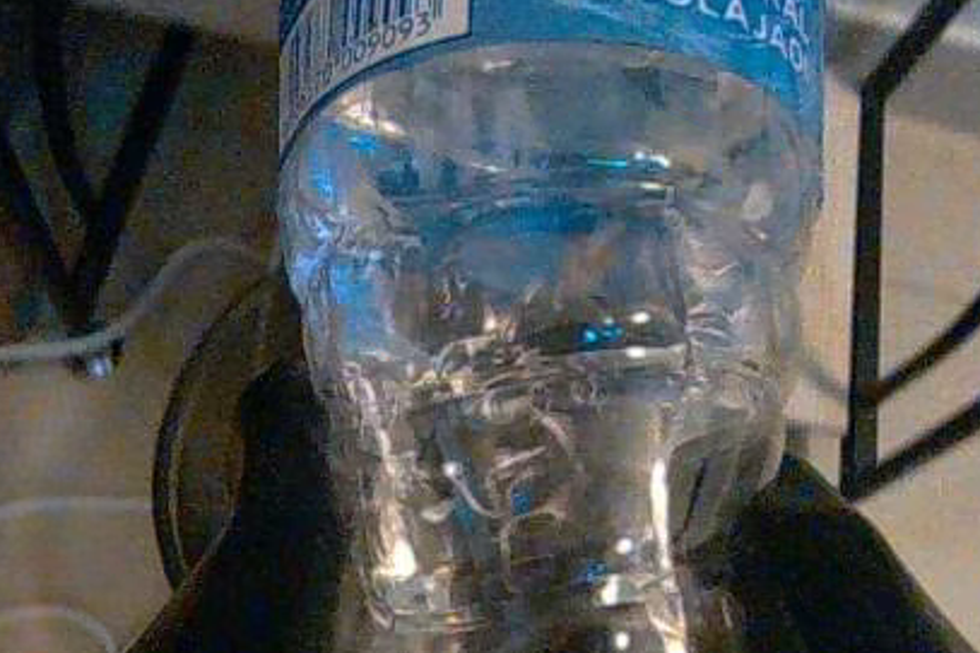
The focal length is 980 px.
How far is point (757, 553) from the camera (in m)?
0.077
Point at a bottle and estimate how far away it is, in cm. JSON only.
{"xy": [547, 198], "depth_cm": 7.8}
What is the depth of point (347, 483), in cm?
8.2
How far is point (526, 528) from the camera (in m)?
0.080
